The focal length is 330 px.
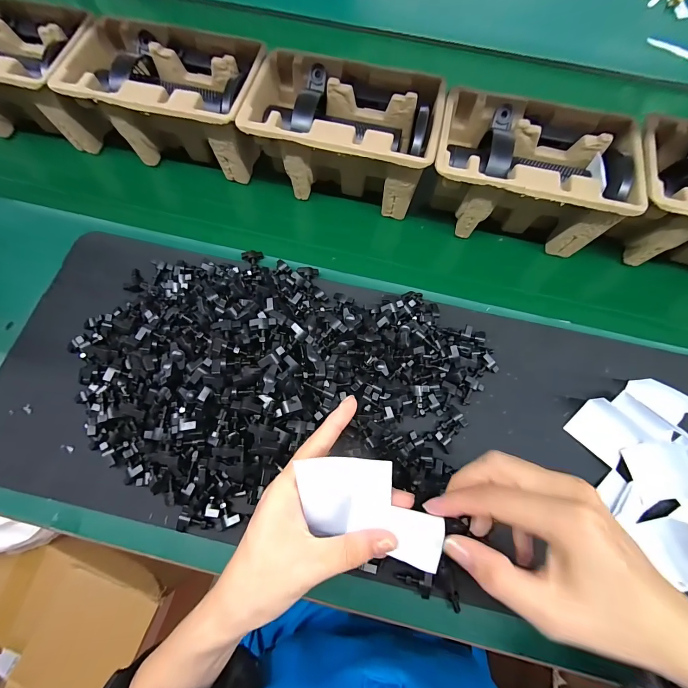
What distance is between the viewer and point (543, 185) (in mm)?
351

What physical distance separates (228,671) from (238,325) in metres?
0.282

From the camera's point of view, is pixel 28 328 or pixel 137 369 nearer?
pixel 137 369

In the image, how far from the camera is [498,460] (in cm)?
20.4

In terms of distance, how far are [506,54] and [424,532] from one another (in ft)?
3.687

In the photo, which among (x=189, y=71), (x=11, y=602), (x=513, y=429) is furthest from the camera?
(x=11, y=602)

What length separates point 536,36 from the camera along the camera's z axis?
786 millimetres

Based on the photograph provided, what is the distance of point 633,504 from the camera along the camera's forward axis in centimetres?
33.0

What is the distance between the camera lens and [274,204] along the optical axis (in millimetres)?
491

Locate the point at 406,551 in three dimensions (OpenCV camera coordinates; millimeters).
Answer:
(40, 132, 209)

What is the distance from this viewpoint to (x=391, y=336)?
351 mm

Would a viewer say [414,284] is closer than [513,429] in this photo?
No

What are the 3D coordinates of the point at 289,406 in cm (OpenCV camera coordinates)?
(-4.8, 5.5, 28.9)

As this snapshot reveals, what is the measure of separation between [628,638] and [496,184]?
36.6cm

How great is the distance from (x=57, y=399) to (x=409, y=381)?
38.3 cm

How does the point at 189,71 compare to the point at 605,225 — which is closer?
the point at 605,225

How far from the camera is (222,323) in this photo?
1.031ft

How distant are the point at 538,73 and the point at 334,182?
774 mm

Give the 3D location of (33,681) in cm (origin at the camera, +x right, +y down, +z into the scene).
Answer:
(-54.0, 58.7, 57.3)

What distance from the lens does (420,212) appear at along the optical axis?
0.463 meters

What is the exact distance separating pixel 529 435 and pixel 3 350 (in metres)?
0.600

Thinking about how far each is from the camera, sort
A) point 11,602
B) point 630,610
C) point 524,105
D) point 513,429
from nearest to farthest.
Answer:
1. point 630,610
2. point 513,429
3. point 524,105
4. point 11,602

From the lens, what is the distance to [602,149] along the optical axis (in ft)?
1.267
